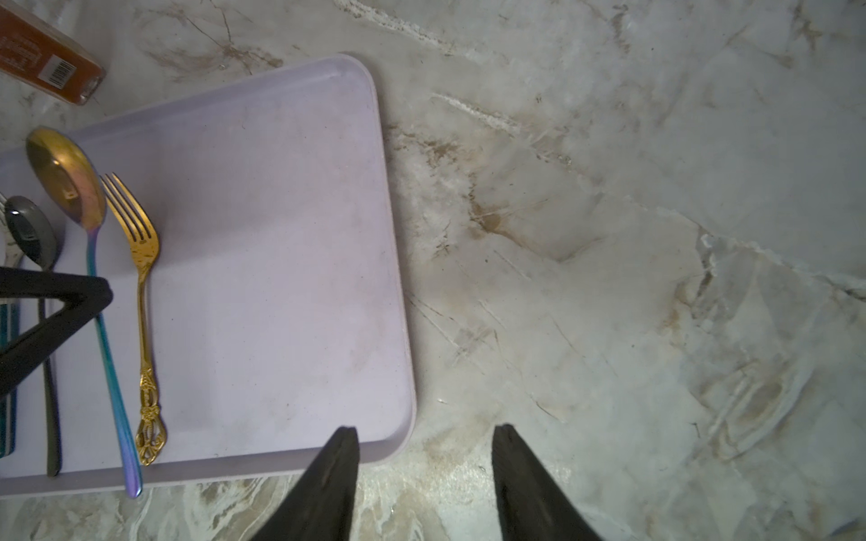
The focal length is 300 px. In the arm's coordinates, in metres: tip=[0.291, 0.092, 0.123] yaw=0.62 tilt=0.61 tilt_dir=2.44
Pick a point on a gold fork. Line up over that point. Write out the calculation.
Gold fork: at (136, 226)
Where the gripper would land: (457, 373)
Gap right in the picture: about -0.252 m
Gap up in the picture: about 0.099 m
Picture right, in the arm's axes = (cos(yaw), sin(yaw)) = (cos(0.62), sin(0.62)) = (0.814, 0.581)
Picture up, in the arm's axes = (-sin(yaw), cos(yaw)) = (-0.581, 0.814)
Move = gap right * picture right + gap up * picture up = -0.252 * (0.814, 0.581) + 0.099 * (-0.581, 0.814) = (-0.263, -0.066) m
New position = tip + move = (0.291, 0.092) + (-0.263, -0.066) = (0.028, 0.026) m
Length of the move = sqrt((-0.263)^2 + (-0.066)^2) = 0.271 m
Lined up already (within 0.02 m)? 0.271 >= 0.02, so no
